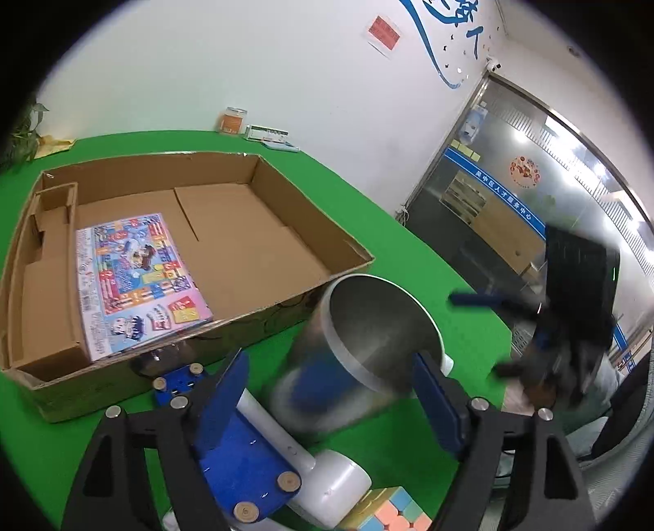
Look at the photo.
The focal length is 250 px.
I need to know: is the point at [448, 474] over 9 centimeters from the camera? Yep.
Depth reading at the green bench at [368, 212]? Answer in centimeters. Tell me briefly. The green bench at [368, 212] lies at roughly 68.0 centimeters from the camera.
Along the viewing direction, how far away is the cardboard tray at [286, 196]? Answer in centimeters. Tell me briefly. The cardboard tray at [286, 196] sits 40.6 centimeters from the camera.
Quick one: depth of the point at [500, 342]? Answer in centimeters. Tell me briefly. The estimated depth of the point at [500, 342] from the camera is 48.4 centimeters.
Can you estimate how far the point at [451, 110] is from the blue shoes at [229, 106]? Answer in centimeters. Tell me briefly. I don't see any blue shoes in this image.
